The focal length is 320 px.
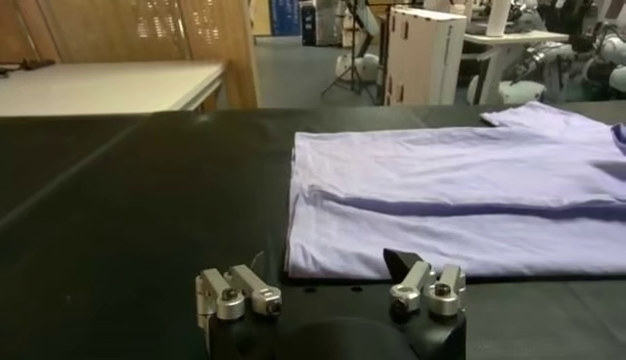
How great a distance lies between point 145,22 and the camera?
1.25 meters

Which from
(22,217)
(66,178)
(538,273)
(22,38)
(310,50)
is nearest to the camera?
(538,273)

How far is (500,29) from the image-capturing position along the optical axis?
127.0cm

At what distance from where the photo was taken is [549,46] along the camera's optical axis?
1881mm

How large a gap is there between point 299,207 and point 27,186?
37.0cm

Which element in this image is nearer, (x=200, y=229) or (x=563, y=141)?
(x=200, y=229)

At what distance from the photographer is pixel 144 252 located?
30.5 centimetres

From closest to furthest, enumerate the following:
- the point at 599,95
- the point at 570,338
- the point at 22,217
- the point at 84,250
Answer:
the point at 570,338 < the point at 84,250 < the point at 22,217 < the point at 599,95

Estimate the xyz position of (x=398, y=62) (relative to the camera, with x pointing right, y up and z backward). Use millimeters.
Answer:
(446, 619, -1670)

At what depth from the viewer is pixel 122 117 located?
2.063 ft

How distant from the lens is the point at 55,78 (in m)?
0.96

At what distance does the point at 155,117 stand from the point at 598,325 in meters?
0.67

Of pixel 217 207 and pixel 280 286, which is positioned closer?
pixel 280 286

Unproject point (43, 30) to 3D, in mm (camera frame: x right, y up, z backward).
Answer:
(-1047, 582, -1237)

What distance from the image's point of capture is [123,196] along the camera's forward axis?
389 millimetres

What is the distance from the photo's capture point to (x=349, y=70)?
3.53 metres

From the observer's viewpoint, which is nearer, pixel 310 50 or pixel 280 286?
pixel 280 286

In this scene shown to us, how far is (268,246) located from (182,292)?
84 mm

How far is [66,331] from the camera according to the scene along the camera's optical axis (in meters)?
0.24

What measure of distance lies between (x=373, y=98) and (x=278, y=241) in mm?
3096

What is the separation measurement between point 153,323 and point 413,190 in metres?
0.28

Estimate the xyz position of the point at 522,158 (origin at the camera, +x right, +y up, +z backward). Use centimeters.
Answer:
(27.9, 2.9, -42.4)

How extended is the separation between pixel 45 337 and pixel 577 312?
0.39 m
